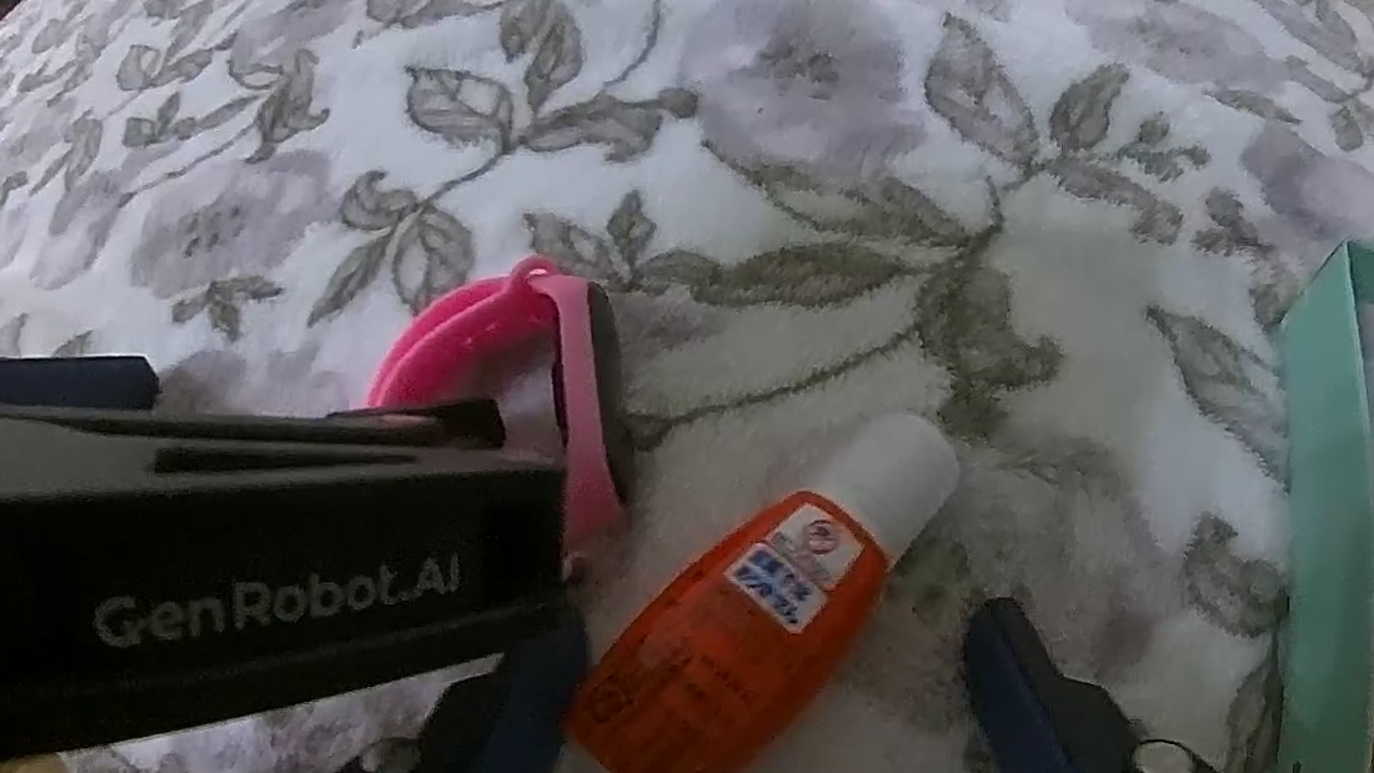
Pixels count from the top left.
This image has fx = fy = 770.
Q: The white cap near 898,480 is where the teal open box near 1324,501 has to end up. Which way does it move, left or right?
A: Left
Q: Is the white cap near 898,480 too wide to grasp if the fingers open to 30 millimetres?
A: No
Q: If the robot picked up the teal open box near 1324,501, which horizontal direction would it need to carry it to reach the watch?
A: Left
